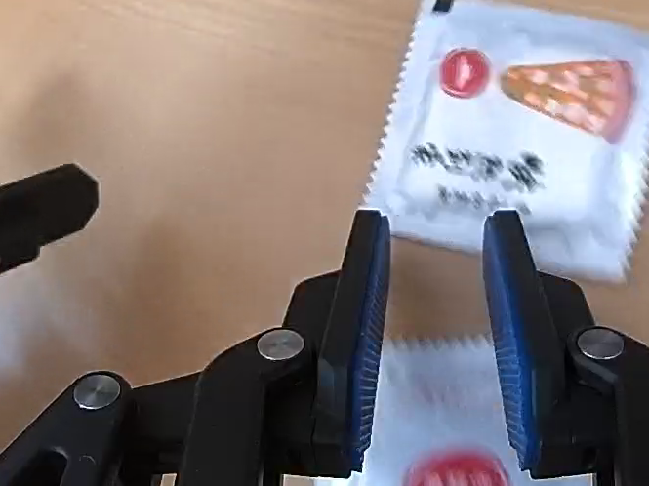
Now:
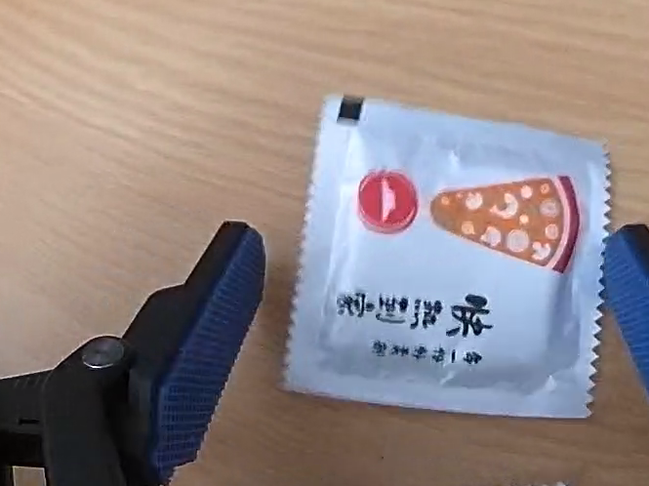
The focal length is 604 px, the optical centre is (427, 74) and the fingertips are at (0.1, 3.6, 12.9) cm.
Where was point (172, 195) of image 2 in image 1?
[267, 81]
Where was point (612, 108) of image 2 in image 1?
out of view
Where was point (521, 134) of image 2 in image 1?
[583, 24]
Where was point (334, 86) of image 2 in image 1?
out of view
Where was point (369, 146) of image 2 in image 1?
[455, 32]
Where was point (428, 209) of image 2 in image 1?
[498, 80]
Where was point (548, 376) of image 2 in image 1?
[592, 233]
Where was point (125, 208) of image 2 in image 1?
[225, 94]
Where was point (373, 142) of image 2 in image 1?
[459, 29]
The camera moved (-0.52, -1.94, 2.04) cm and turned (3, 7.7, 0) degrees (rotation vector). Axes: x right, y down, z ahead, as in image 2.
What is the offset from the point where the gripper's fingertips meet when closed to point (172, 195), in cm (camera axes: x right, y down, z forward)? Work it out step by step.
Match in image 1: (267, 81)
Lens distortion: too large to triangulate
Depth by eye ≈ 13.8 cm
Right of the camera ≈ -6.3 cm
Down from the camera ≈ 3.0 cm
From the fingertips = (right, down, depth) − fingertips = (-6.3, 3.0, 13.8) − (0.1, 3.6, 12.9) = (-6.4, -0.6, 0.9) cm
Between the fingers? no
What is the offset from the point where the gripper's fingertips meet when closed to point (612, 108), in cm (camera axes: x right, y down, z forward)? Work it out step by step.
Match in image 1: out of view, so can't triangulate
Depth by eye ≈ 14.2 cm
Right of the camera ≈ 4.5 cm
Down from the camera ≈ 0.8 cm
From the fingertips = (right, down, depth) − fingertips = (4.5, 0.8, 14.2) − (0.1, 3.6, 12.9) = (4.4, -2.8, 1.3) cm
Between the fingers? no
